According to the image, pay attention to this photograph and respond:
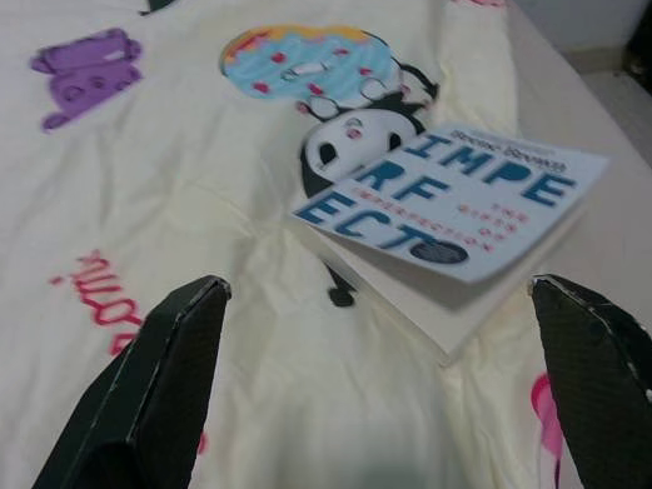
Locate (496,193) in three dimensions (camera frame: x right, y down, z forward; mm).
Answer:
(120, -36, 355)

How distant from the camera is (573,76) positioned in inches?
20.97

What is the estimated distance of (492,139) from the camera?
415 millimetres

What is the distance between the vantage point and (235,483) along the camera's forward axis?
9.32 inches

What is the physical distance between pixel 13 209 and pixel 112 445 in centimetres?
31.5

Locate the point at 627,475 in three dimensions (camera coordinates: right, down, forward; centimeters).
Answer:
(4.4, 3.4, 7.3)

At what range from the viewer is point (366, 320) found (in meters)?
0.30

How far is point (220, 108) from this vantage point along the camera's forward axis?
394 mm

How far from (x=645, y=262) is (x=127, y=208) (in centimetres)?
38.3

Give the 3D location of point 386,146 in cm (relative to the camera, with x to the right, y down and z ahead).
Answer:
(4.9, -7.8, 41.0)

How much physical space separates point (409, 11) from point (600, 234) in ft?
0.89

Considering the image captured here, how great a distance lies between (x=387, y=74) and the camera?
442mm

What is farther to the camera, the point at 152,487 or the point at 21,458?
the point at 21,458

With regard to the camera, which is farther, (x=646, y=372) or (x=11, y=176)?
(x=11, y=176)

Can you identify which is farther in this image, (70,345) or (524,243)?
(524,243)

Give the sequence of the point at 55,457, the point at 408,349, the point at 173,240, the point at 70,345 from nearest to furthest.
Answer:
the point at 55,457
the point at 70,345
the point at 408,349
the point at 173,240

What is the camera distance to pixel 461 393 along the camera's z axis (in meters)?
0.28

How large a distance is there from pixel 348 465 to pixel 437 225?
157 mm

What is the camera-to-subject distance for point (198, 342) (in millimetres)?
94

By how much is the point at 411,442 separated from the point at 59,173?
28.2cm

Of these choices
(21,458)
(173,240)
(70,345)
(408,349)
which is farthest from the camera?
(173,240)

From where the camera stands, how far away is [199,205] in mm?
343

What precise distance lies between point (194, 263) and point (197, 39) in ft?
0.82
